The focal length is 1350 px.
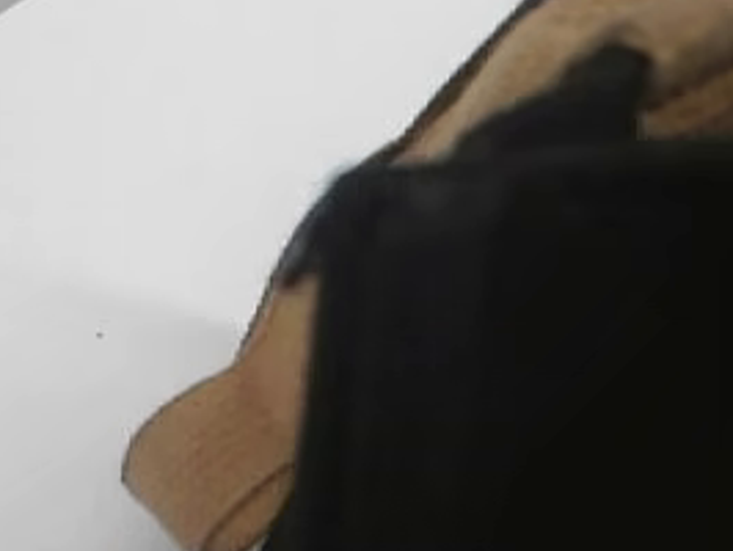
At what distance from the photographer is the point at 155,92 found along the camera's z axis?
2.304ft

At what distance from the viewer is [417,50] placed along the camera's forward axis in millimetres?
798

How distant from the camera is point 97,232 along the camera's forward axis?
58.5cm

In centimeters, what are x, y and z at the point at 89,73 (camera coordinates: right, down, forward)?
(-14.3, -10.4, 70.7)

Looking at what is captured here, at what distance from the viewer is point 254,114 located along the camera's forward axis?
2.301ft

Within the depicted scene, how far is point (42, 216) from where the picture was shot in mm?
588

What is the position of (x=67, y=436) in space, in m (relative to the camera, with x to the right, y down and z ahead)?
(-0.106, 0.057, 0.474)

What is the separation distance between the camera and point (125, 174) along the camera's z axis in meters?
0.631

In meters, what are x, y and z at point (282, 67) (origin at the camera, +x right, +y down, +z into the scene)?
(-0.046, -0.114, 0.752)

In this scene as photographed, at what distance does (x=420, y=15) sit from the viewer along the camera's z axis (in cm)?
84.0

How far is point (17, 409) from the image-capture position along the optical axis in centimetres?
48.2

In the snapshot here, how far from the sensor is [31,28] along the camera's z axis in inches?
28.95
